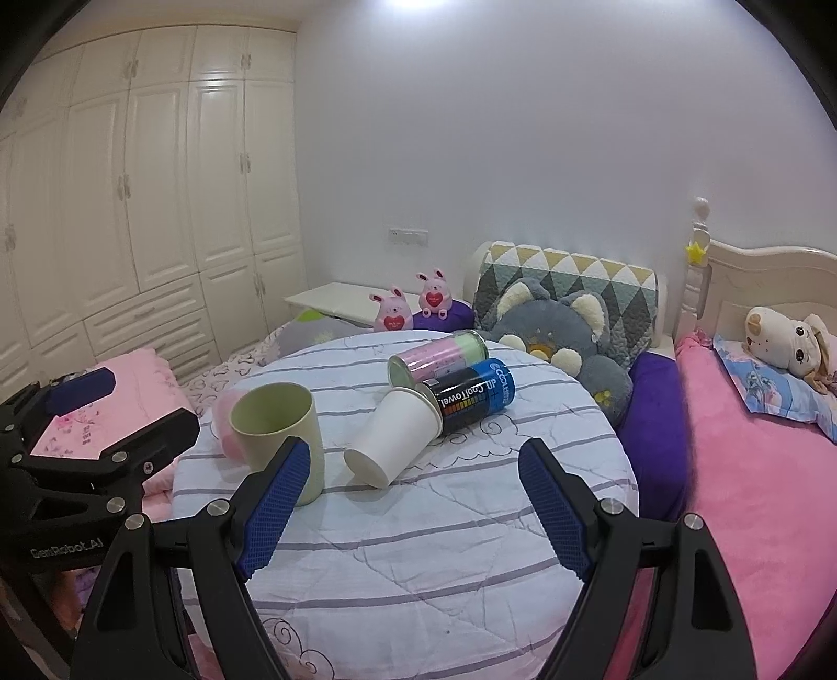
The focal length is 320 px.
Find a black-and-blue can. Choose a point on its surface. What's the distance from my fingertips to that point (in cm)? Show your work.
Where the fingertips would meet: pixel (415, 448), depth: about 12.9 cm
Black-and-blue can: pixel (477, 391), depth: about 35.0 cm
Forward = object depth - fingertip depth = 35.0 - 12.9 = 22.1 cm
Right of the fingertips: about 7.0 cm
Down from the fingertips: about -0.1 cm
Total distance = sqrt(forward^2 + right^2 + down^2) = sqrt(22.1^2 + 7.0^2 + (-0.1)^2) = 23.2 cm
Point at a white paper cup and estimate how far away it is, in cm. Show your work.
Pixel: (405, 421)
Edge pixels: (353, 472), (427, 400)
Span in the image = sqrt((427 - 353)^2 + (472 - 400)^2) = 103 px
Physical span: about 10.1 cm
Distance = focal length * physical span / span in the image = 320 * 10.1 / 103 = 31.4 cm
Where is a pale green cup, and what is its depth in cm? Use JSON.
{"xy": [274, 411], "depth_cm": 28.6}
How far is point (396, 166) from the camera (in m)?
1.369
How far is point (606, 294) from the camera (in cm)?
89.3
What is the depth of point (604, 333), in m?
0.844
